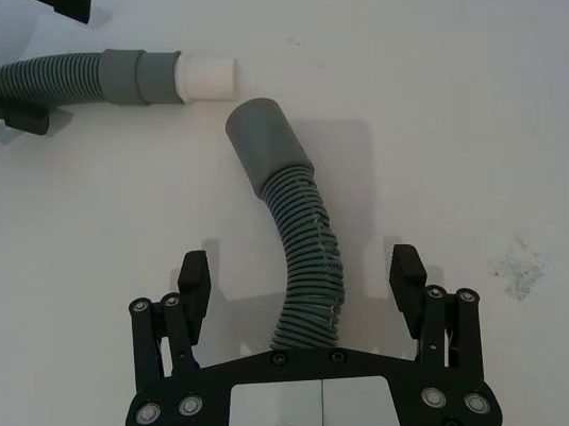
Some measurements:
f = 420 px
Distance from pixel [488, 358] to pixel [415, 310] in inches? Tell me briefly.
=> My estimate is 1.4 in.
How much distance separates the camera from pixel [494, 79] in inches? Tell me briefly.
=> 7.8 in, roughly.
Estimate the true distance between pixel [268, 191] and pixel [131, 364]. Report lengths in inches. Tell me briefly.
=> Close to 3.6 in.
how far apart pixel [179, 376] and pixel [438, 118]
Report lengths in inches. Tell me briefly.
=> Estimated: 6.1 in.
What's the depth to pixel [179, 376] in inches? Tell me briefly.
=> 4.5 in or so.
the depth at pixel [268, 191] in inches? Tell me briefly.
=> Somewhere near 6.4 in.
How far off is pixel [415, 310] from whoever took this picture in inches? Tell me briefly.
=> 6.0 in from the camera.
